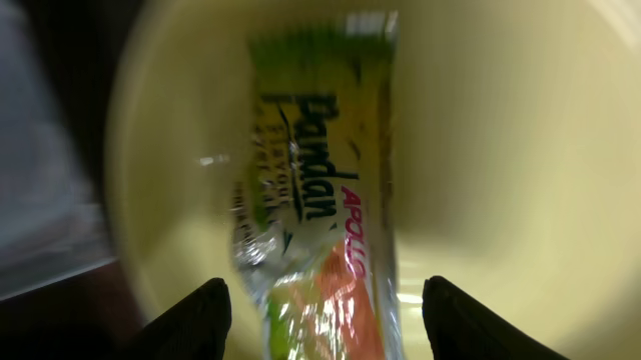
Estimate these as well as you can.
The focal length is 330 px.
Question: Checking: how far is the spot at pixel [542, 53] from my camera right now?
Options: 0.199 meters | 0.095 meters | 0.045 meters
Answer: 0.095 meters

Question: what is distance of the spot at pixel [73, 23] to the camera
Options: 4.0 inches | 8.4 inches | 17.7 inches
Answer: 4.0 inches

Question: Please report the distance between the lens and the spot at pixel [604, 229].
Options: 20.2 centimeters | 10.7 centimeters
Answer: 10.7 centimeters

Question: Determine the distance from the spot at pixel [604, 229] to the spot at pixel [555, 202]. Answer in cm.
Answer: 1.9 centimeters

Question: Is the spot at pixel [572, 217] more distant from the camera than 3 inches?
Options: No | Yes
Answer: Yes

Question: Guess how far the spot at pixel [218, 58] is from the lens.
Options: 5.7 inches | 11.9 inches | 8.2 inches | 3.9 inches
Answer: 3.9 inches

